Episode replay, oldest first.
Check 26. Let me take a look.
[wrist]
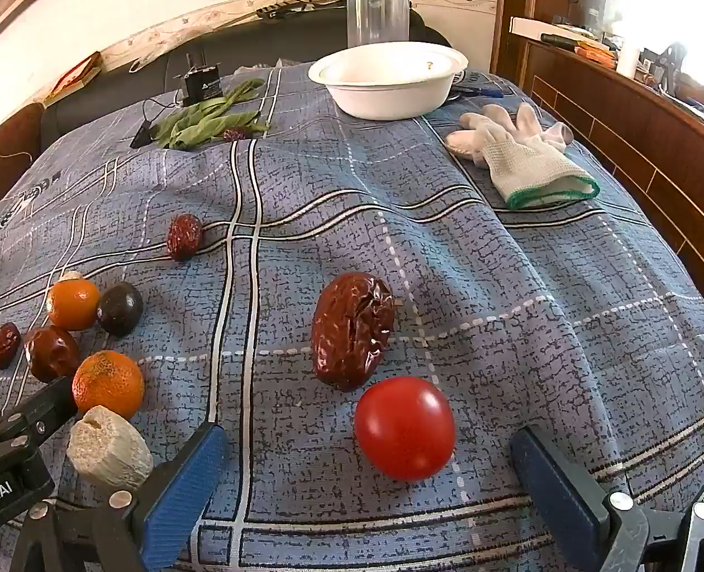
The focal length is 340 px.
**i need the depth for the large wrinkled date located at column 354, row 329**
Approx. 11 cm

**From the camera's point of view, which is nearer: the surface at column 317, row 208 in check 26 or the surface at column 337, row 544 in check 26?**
The surface at column 337, row 544 in check 26

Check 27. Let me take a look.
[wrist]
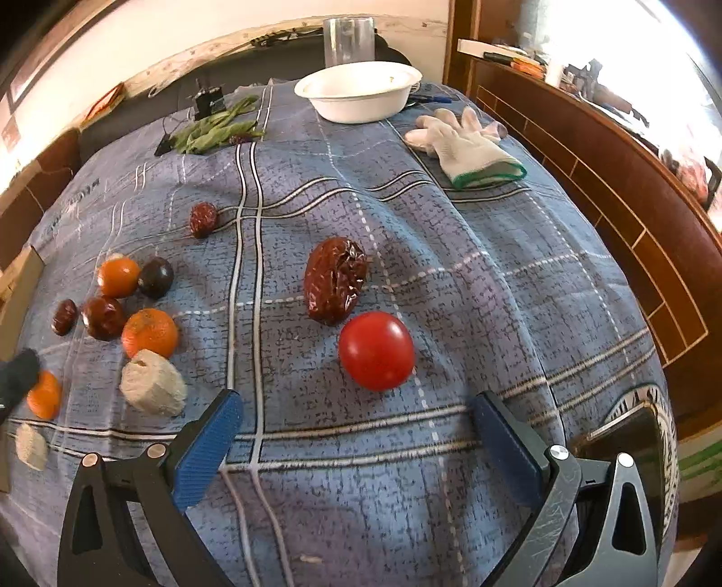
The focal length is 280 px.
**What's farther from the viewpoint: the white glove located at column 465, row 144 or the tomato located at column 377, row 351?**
The white glove

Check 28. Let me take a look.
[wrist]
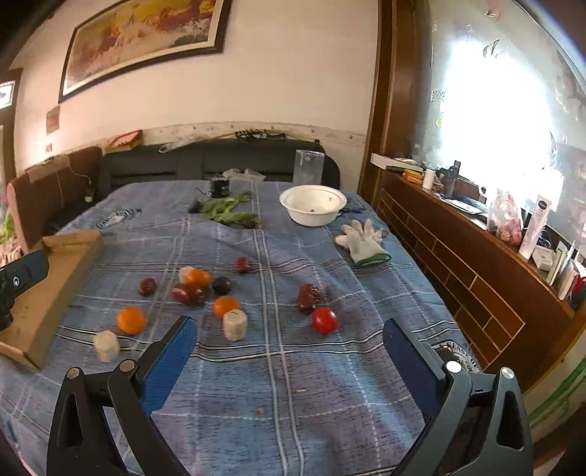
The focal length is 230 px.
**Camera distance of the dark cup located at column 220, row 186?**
Approx. 59 cm

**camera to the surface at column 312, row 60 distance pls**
Approx. 117 cm

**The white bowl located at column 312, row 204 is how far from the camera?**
Approx. 54 cm

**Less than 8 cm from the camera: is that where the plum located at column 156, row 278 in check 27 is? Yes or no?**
No

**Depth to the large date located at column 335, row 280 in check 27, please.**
Approx. 12 cm

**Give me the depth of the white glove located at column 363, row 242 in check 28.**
Approx. 40 cm

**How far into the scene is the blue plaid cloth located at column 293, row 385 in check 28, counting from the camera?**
Approx. 19 cm

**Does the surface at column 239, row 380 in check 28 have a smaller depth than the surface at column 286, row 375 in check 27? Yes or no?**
No

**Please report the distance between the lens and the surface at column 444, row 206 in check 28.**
Approx. 56 cm

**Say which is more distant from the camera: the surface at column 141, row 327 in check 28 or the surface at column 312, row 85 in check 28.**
The surface at column 312, row 85 in check 28

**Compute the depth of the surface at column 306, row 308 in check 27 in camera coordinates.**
Approx. 13 cm

